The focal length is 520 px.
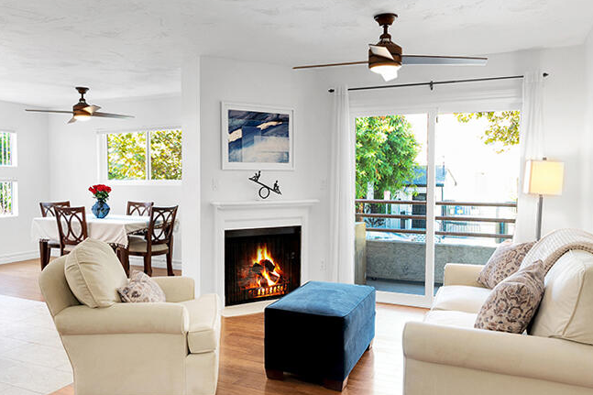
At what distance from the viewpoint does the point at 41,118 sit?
8.59m

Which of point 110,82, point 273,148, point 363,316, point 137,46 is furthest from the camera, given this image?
point 110,82

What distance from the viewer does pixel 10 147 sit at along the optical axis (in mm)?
8101

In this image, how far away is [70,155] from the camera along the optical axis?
28.0 ft

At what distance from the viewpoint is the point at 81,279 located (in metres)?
2.80

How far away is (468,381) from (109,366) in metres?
1.88

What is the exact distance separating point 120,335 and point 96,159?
20.0ft

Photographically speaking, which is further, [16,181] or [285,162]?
[16,181]

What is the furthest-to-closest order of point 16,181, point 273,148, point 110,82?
point 16,181, point 110,82, point 273,148

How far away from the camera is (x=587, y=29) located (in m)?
4.37

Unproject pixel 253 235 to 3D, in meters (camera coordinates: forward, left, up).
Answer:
(5.49, 0.46, -0.40)

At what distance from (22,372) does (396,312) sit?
348 centimetres

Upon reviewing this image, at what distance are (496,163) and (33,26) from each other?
439cm

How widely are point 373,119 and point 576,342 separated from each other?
380cm

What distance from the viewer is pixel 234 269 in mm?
5398

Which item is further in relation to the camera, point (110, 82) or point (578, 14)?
point (110, 82)

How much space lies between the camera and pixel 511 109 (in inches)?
206

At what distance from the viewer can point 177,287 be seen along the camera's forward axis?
12.0 ft

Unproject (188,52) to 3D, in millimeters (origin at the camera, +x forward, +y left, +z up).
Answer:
(4963, 1046, 1395)

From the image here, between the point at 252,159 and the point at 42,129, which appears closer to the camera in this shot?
the point at 252,159

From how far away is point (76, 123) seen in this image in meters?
8.42

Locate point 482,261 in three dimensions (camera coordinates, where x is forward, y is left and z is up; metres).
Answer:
(5.43, -1.87, -0.65)

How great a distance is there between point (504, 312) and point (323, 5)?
2316mm
